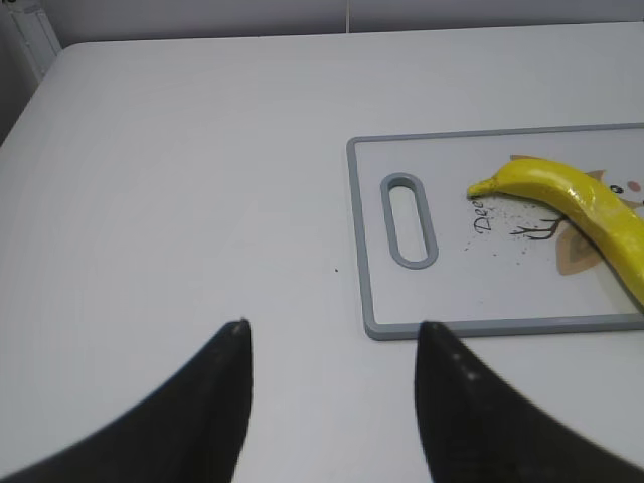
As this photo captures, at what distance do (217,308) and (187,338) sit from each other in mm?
32

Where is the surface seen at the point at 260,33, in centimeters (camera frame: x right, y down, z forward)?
(-8.8, -26.5, 68.0)

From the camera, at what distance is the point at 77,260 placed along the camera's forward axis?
0.433 metres

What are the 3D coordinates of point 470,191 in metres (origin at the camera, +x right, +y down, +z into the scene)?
(0.131, -0.032, 0.445)

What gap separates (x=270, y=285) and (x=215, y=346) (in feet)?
1.002

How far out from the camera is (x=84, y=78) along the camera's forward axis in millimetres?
617

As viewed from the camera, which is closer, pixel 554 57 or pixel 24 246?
pixel 24 246

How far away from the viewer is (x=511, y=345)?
360 mm

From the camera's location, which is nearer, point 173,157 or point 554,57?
point 173,157

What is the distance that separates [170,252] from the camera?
1.423 feet

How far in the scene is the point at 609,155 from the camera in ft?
1.547

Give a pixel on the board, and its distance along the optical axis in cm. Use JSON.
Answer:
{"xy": [367, 231], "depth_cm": 43.0}

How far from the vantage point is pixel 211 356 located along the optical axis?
0.319ft

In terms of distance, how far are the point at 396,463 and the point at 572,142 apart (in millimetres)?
350

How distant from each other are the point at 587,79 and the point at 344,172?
11.90 inches

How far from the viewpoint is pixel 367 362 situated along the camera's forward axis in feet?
1.174

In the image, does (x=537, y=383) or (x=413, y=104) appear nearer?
(x=537, y=383)

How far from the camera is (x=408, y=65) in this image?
0.595 meters
